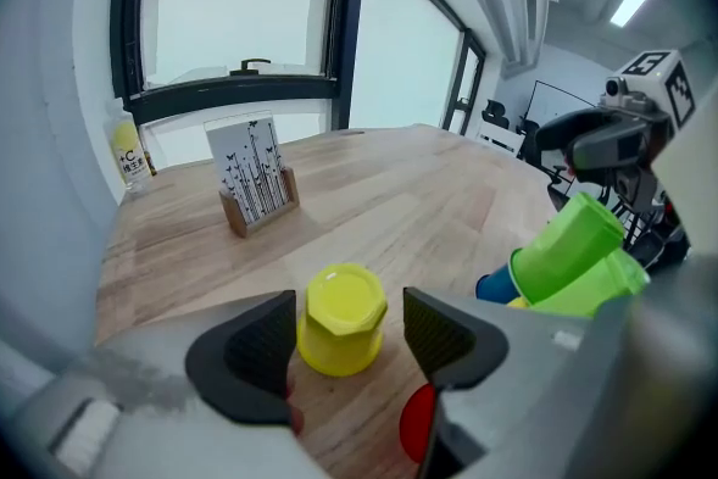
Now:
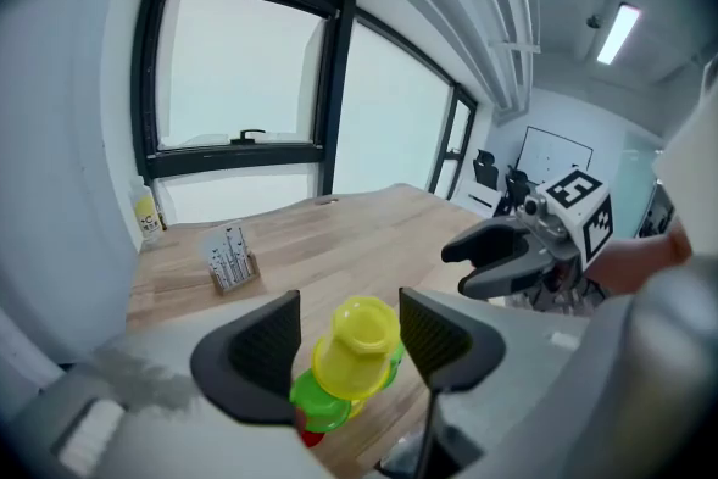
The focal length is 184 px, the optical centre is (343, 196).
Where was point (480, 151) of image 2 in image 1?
[490, 102]
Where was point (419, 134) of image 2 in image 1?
[432, 79]
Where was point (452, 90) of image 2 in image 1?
[463, 36]
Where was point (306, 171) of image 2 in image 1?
[318, 108]
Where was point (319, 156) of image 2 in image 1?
[333, 92]
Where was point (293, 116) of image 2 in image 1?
[301, 47]
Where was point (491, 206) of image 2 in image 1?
[513, 150]
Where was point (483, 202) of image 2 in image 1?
[503, 146]
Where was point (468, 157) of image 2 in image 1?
[477, 109]
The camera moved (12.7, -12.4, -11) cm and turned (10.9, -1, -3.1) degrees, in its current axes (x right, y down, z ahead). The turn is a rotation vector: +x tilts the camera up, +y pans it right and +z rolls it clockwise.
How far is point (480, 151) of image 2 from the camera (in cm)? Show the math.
Match in image 1: (490, 102)
Lens distortion: too large to triangulate
Estimated depth ≈ 212.4 cm
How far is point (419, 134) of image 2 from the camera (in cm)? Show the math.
Match in image 1: (432, 79)
Lens distortion: too large to triangulate
Estimated depth ≈ 167.0 cm
